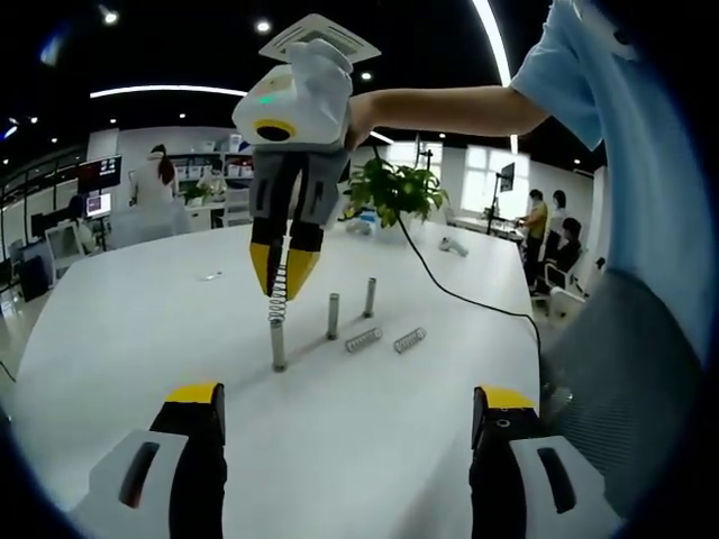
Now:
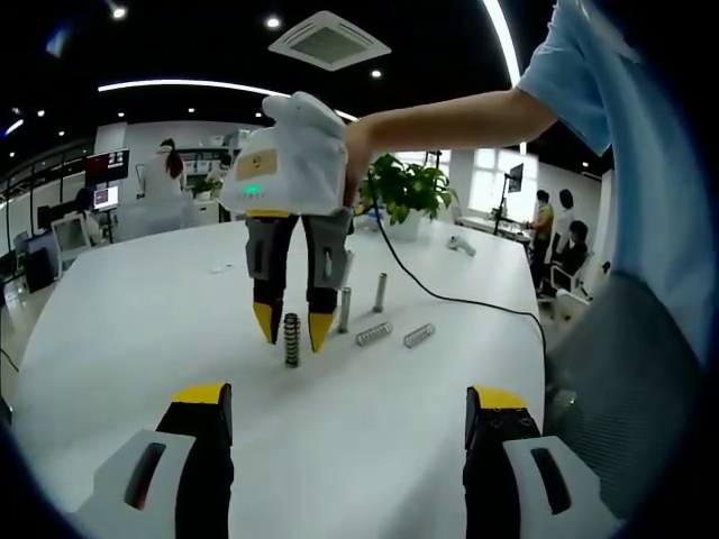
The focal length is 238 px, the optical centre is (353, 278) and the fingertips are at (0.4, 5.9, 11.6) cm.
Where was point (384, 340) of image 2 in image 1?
[374, 346]
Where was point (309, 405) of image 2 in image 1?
[299, 409]
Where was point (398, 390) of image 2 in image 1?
[389, 395]
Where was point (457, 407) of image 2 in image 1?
[457, 410]
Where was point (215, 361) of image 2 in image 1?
[206, 366]
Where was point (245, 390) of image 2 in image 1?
[236, 394]
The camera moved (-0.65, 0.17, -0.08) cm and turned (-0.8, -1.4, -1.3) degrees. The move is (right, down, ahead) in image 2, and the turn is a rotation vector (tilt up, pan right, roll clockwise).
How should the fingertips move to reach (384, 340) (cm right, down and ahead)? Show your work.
Same point in image 1: (374, 346)
Lens distortion: small
With the camera's turn undone = (374, 346) rotated by (0.8, 1.4, 1.3) degrees = (378, 343)
Disparity in x = 378 - 384 = -6 px, too small to triangulate
Depth by eye: about 28.7 cm
Right of the camera: about 3.9 cm
Down from the camera: about 7.7 cm
From the fingertips = (right, down, depth) - fingertips = (3.9, 7.7, 28.7) - (0.4, 5.9, 11.6) = (3.5, 1.8, 17.1) cm
Would the fingertips close on that exact spot? no
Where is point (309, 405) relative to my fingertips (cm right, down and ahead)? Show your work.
Same point in image 1: (299, 409)
Lens distortion: too large to triangulate
Depth by eye: about 18.3 cm
Right of the camera: about -3.8 cm
Down from the camera: about 11.0 cm
From the fingertips = (right, down, depth) - fingertips = (-3.8, 11.0, 18.3) - (0.4, 5.9, 11.6) = (-4.2, 5.1, 6.7) cm
Would the fingertips close on that exact spot? no
